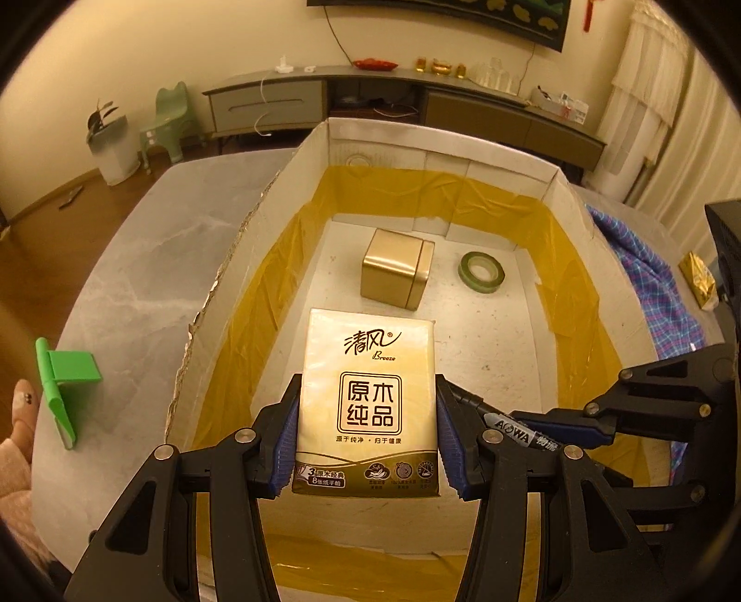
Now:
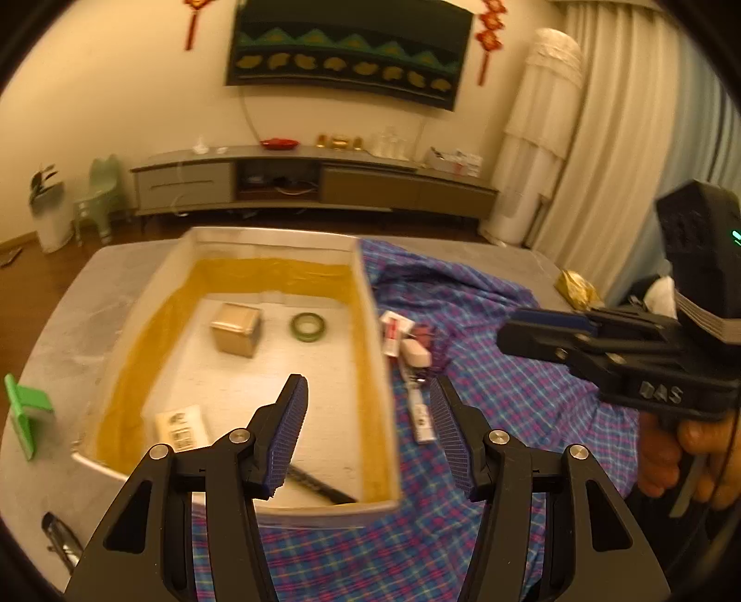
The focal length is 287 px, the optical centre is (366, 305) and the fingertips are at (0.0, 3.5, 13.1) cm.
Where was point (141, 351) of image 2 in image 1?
[260, 288]
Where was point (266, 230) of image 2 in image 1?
[444, 133]
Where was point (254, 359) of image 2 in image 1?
[416, 311]
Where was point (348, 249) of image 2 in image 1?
[544, 179]
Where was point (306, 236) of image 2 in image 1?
[497, 151]
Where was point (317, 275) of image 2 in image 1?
[499, 205]
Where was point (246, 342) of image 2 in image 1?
[414, 289]
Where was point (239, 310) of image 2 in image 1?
[406, 242]
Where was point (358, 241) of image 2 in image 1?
[559, 172]
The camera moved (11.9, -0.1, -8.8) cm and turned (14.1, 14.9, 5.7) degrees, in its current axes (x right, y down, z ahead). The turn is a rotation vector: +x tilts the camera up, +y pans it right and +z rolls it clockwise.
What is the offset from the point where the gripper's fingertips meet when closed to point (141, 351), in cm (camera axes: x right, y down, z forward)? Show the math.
Match in image 1: (260, 288)
Lens distortion: too large to triangulate
Depth ≈ 20.0 cm
Right of the camera ≈ -20.5 cm
Down from the camera ≈ 4.2 cm
Offset = (right, down, depth) - fingertips = (-20.5, 4.2, 20.0) - (0.0, 3.5, 13.1) = (-20.5, 0.7, 6.9) cm
Is that point where the fingertips would close? no
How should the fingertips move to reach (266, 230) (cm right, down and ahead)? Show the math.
Match in image 1: (444, 133)
Lens distortion: too large to triangulate
Depth ≈ 32.8 cm
Right of the camera ≈ -12.1 cm
Down from the camera ≈ -9.2 cm
Offset = (right, down, depth) - fingertips = (-12.1, -9.2, 32.8) - (0.0, 3.5, 13.1) = (-12.1, -12.7, 19.7) cm
Is that point where the fingertips would close? no
